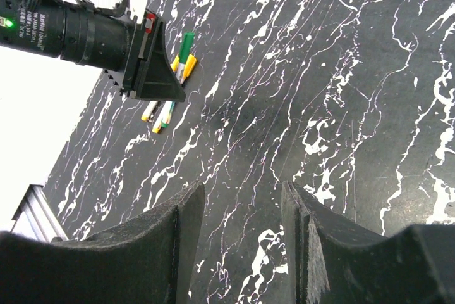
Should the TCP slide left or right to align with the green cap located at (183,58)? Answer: Left
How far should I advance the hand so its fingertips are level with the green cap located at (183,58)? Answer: ~29.4cm
